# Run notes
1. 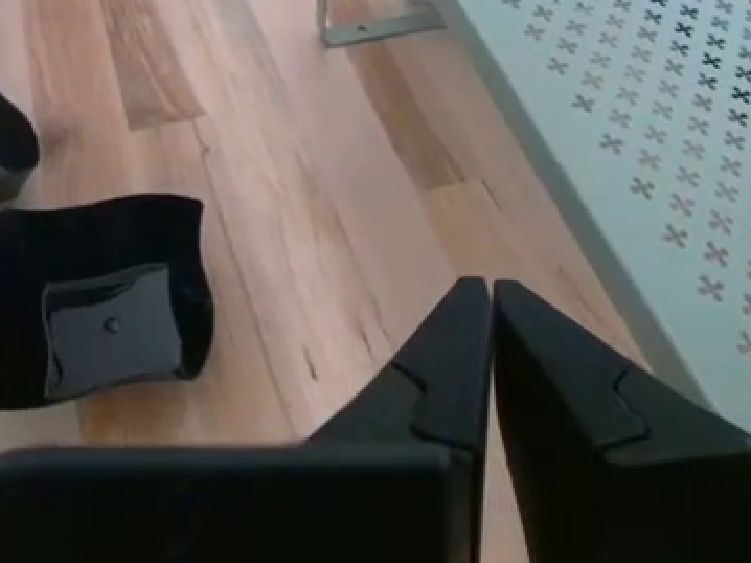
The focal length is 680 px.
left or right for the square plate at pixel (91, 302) Left
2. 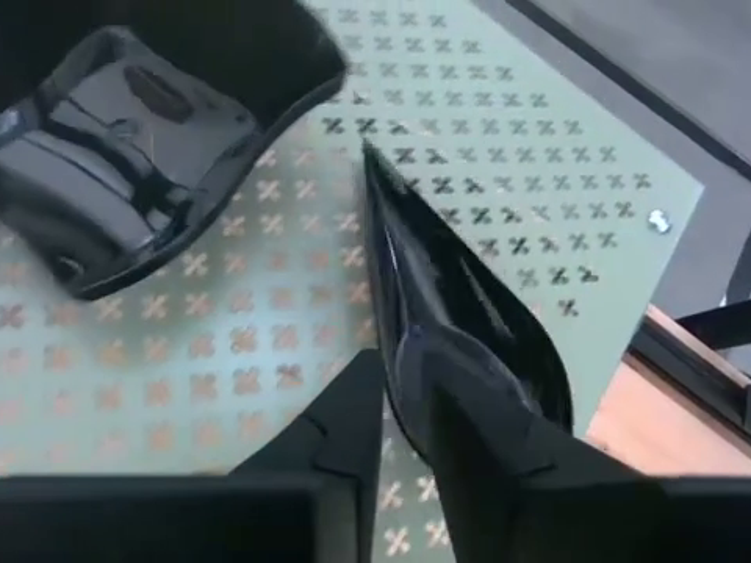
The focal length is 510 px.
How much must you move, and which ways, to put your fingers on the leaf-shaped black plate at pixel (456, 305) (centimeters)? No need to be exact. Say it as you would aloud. One centimetre right, one centimetre up, two centimetres forward
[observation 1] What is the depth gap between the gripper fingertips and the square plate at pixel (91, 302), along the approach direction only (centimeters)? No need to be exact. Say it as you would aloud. Sixteen centimetres
